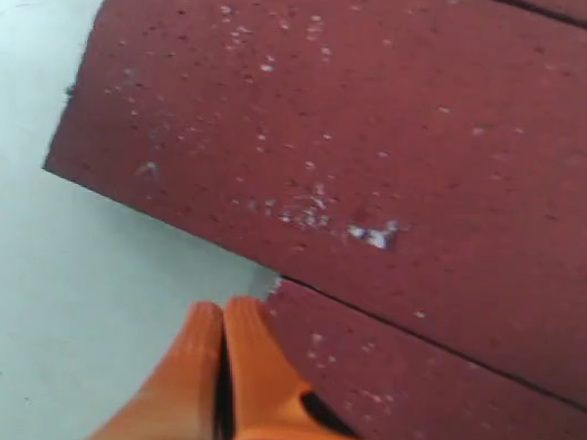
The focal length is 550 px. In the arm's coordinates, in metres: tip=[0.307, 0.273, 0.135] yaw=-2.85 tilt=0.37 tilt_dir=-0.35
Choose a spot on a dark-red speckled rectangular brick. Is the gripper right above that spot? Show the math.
Dark-red speckled rectangular brick: pixel (286, 105)
Going straight down, the gripper lands at: (297, 247)
Error right in the picture ≈ -0.008 m
Error up in the picture ≈ 0.055 m
Picture right, in the arm's axes = (cos(yaw), sin(yaw)) = (cos(-2.85), sin(-2.85)) = (-0.958, -0.287)
Picture up, in the arm's axes = (-sin(yaw), cos(yaw)) = (0.287, -0.958)
Move = error right * picture right + error up * picture up = -0.008 * (-0.958, -0.287) + 0.055 * (0.287, -0.958) = (0.023, -0.050) m
Target = tip + move = (0.307, 0.273) + (0.023, -0.050) = (0.330, 0.223) m
Length of the move = sqrt(0.023^2 + (-0.050)^2) = 0.055 m
Lined up (within 0.02 m)? 0.055 >= 0.02, so no
